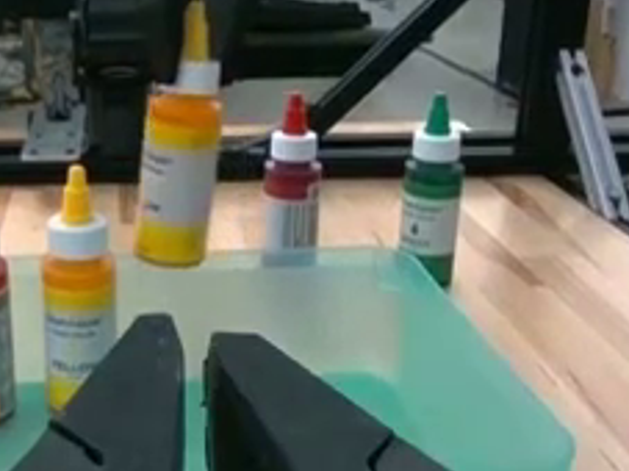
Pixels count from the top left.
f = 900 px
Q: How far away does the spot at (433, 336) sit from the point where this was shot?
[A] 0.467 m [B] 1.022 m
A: A
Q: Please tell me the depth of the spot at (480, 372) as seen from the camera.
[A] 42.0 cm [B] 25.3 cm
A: A
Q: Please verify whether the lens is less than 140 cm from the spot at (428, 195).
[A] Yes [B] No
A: A
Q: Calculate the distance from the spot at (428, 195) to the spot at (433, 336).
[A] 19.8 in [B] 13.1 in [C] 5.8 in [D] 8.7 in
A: C
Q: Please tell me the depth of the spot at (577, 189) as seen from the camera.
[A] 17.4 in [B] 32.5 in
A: B
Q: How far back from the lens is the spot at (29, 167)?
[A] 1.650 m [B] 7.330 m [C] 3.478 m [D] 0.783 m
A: D
